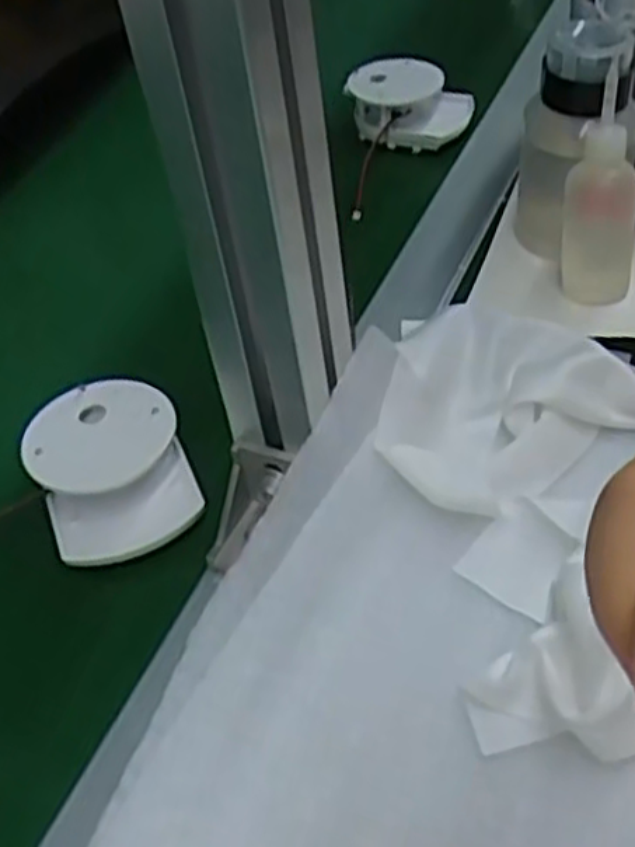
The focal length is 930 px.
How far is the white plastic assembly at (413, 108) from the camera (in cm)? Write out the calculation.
Edges: (344, 93), (471, 94)
True span ≈ 8.8 cm
Apparent span = √((471 − 344)² + (94 − 93)²) = 127 px
Distance from the camera = focal length × true span ÷ apparent span = 930 × 8.8 ÷ 127 = 64.4 cm
